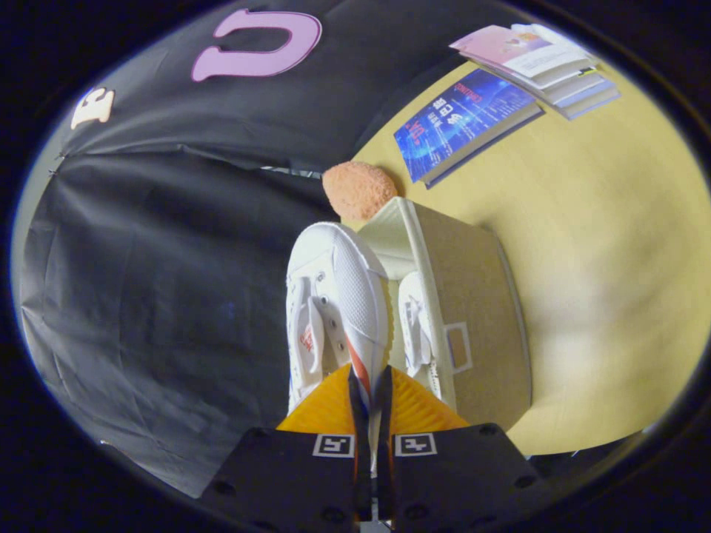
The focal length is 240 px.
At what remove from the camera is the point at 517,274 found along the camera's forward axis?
257mm

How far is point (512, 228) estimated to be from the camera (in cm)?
26.4

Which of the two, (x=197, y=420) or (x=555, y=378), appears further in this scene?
(x=197, y=420)

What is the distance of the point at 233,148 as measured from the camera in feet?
2.096

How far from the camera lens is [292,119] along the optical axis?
58.6 centimetres

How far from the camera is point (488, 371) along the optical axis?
164 mm

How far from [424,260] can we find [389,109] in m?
0.680

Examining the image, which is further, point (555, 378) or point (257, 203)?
point (257, 203)

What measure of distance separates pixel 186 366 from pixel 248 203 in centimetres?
54.6

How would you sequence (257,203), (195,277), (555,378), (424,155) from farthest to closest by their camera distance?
1. (257,203)
2. (195,277)
3. (424,155)
4. (555,378)

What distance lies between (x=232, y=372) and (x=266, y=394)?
0.110 m

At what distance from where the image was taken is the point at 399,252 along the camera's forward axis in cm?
28.9

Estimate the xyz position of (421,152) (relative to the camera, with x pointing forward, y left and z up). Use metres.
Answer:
(0.365, -0.109, 0.228)

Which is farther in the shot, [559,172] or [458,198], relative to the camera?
[458,198]

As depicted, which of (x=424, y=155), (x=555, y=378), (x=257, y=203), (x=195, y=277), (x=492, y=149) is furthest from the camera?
(x=257, y=203)

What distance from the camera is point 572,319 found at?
187 mm

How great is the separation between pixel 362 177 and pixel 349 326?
0.385 metres

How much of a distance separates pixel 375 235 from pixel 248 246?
0.502 meters

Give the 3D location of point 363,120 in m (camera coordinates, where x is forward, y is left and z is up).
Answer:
(0.613, -0.014, 0.511)

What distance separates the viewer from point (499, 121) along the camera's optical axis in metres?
0.233

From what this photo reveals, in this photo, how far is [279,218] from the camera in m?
0.693

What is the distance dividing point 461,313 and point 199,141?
0.904m

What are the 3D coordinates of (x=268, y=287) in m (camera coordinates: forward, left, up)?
(0.625, 0.235, -0.063)
